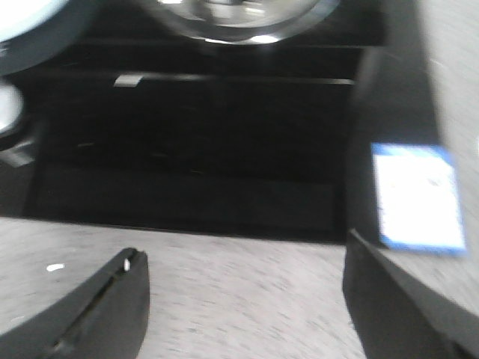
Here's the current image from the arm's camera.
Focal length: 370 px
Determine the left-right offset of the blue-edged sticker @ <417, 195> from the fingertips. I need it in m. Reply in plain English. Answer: Measured left/right from the fingertips, the blue-edged sticker @ <417, 195> sits 0.111 meters to the right.
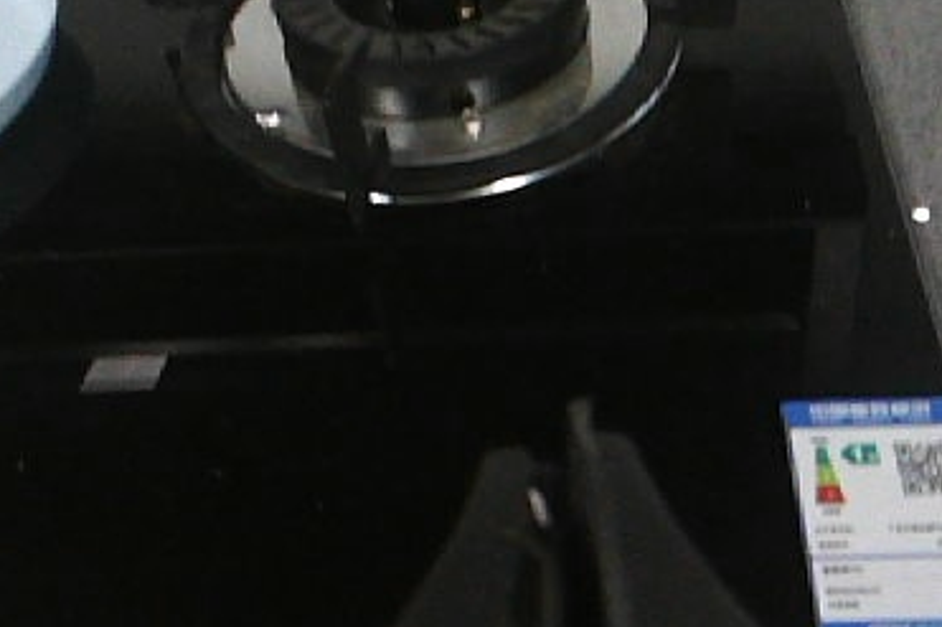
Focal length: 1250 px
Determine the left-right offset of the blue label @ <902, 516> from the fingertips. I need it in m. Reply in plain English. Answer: Measured left/right from the fingertips, the blue label @ <902, 516> sits 0.085 meters to the right.
